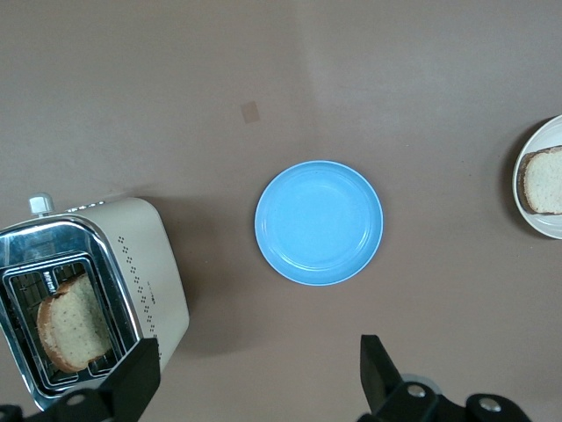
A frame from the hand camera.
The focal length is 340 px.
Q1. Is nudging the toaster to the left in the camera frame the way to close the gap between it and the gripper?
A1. no

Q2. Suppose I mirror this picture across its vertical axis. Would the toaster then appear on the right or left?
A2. right

